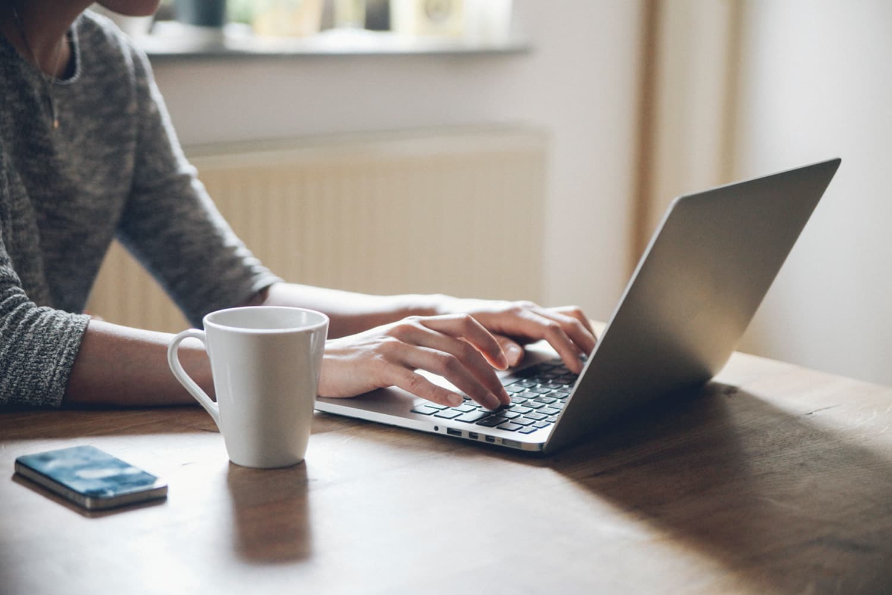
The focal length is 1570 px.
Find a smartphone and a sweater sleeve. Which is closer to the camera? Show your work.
Smartphone: at (90, 478), depth ~ 104.6 cm
Sweater sleeve: at (182, 219), depth ~ 164.6 cm
Compare the depths: 104.6 < 164.6
Answer: smartphone
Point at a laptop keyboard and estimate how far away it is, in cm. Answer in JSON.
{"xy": [524, 406], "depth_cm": 121.4}
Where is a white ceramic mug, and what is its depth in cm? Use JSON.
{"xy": [260, 379], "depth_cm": 108.4}
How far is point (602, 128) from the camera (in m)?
2.944
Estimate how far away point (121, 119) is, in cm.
163.4
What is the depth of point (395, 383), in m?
1.212
